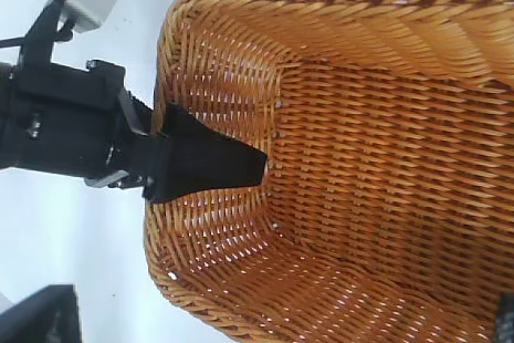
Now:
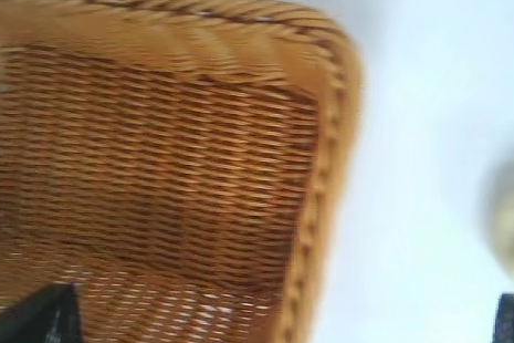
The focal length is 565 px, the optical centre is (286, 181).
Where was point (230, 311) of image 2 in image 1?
out of view
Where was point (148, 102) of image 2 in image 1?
[428, 114]
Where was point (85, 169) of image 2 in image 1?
[360, 186]
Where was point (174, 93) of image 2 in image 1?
[458, 103]
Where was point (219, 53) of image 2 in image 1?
out of view
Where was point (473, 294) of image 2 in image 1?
out of view
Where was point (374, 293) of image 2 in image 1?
out of view
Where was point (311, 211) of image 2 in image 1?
out of view
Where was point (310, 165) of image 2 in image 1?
out of view
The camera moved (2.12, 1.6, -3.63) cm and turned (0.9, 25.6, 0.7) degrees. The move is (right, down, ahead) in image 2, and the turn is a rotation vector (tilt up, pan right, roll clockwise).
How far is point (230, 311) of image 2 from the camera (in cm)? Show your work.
Match in image 1: out of view, so can't triangulate
Estimated depth ≈ 32.6 cm
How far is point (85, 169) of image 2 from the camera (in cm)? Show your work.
Match in image 1: (360, 186)
Lens distortion: small
Without the rotation = (360, 186) rotated by (-0.9, -25.6, -0.7) degrees = (101, 196)
Shift in y = 196 - 169 = 27 px
Pixels from centre = 196 - 181 = 15 px
Depth = (focal length × move down - pixels from centre × move ahead) / shift = (565 × 1.6 - 15 × (-3.63)) / 27 = (904 - (-54.45)) / 27 = 958.45 / 27 = 35.5 cm
